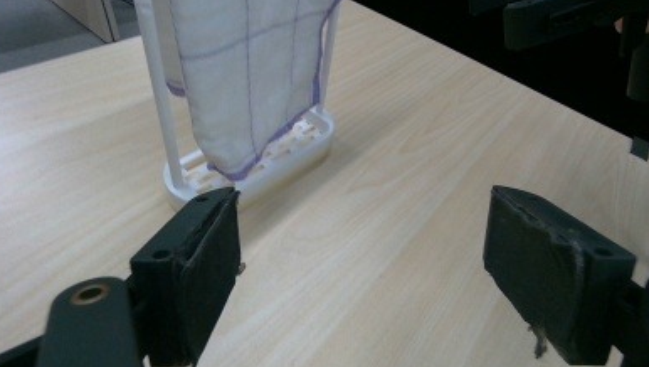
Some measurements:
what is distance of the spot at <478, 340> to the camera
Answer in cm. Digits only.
26

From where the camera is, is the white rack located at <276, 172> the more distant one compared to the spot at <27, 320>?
Yep

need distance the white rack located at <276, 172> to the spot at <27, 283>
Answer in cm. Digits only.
18

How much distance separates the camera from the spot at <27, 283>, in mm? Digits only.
237

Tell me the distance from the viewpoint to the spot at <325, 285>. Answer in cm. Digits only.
27

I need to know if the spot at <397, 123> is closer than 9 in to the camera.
Nope

